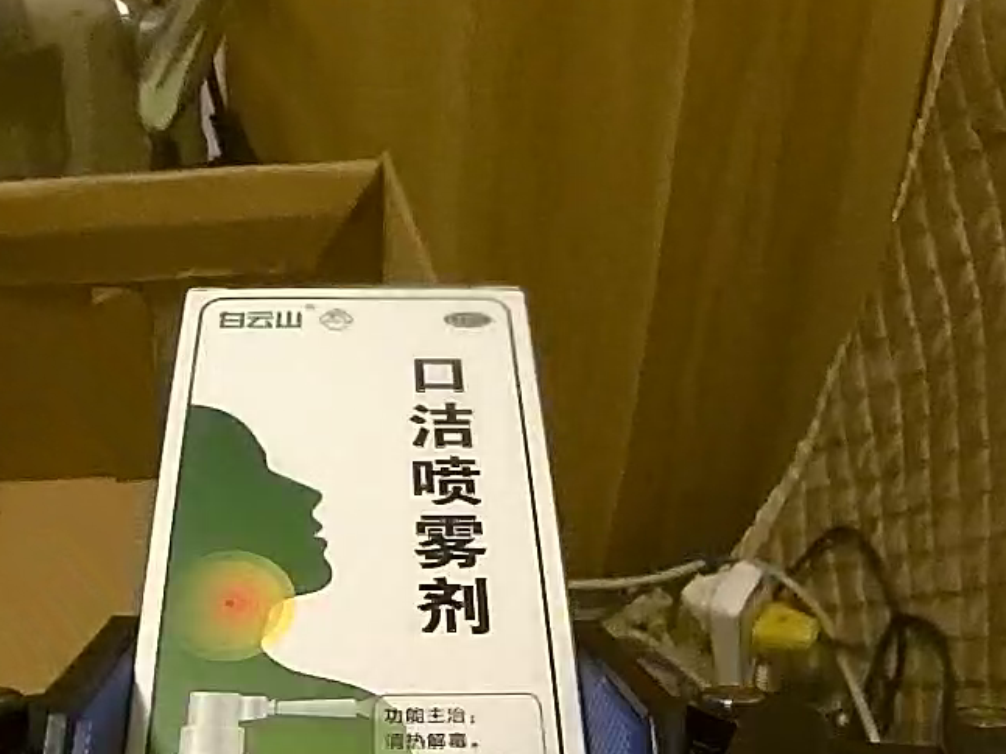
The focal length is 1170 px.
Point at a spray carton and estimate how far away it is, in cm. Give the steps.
Pixel: (357, 625)
Opposite edges: (142, 638), (570, 635)
Span in pixels = sqrt((570 - 142)^2 + (638 - 635)^2) = 428 px
Physical span: about 4.7 cm
Depth = focal length * physical span / span in pixels = 1170 * 4.7 / 428 = 12.8 cm
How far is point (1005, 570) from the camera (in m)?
0.574
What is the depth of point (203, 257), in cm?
39.7
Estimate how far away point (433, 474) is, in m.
0.141
